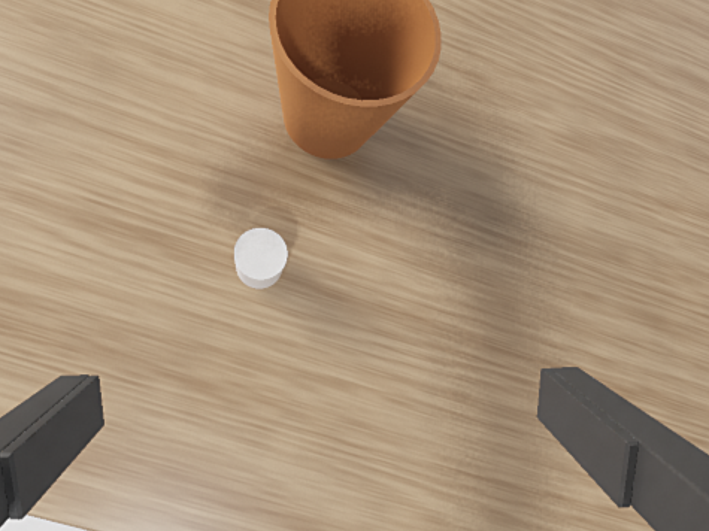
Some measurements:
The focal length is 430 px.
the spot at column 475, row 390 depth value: 25.9 cm.
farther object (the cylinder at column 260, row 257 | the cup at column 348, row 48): The cup.
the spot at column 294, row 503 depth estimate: 22.5 cm.
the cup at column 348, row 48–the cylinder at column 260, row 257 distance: 13.5 cm.
